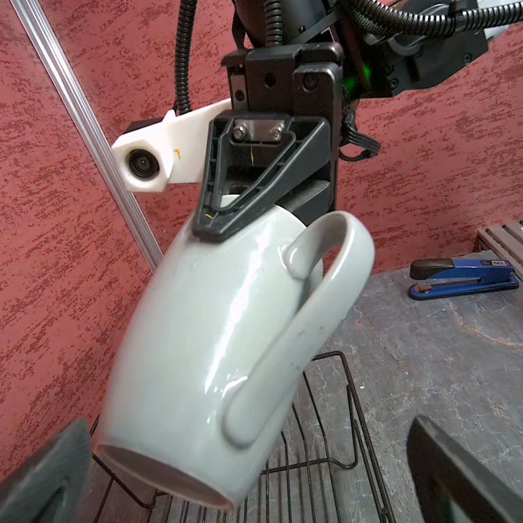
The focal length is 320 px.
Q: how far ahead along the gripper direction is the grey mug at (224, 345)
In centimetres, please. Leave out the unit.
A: 1.9
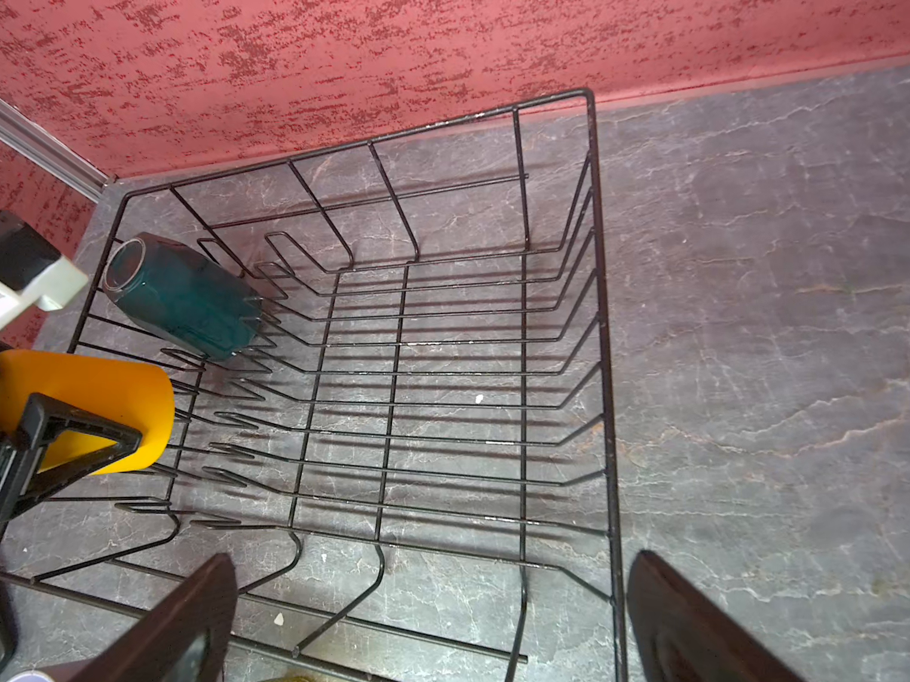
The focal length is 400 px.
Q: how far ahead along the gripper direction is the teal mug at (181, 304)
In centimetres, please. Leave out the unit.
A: 25.4
